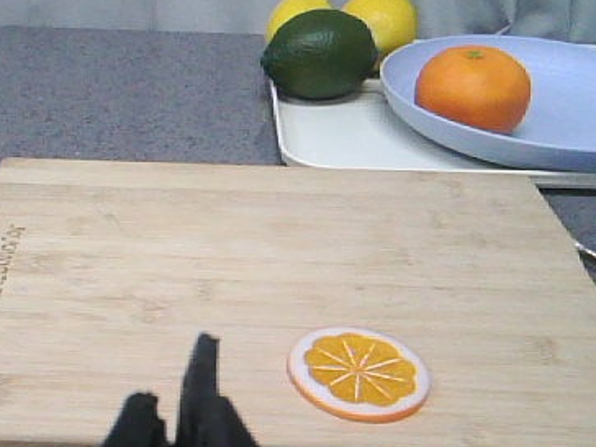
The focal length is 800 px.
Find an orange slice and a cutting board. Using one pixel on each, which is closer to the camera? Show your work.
Orange slice: at (357, 372), depth ≈ 33.9 cm
Cutting board: at (92, 269), depth ≈ 40.8 cm
Depths: 33.9 < 40.8
Closer: orange slice
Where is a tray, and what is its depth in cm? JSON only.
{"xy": [354, 133], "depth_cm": 59.2}
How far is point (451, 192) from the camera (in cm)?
48.4
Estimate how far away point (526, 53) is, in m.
0.674
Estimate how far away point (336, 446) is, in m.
0.310
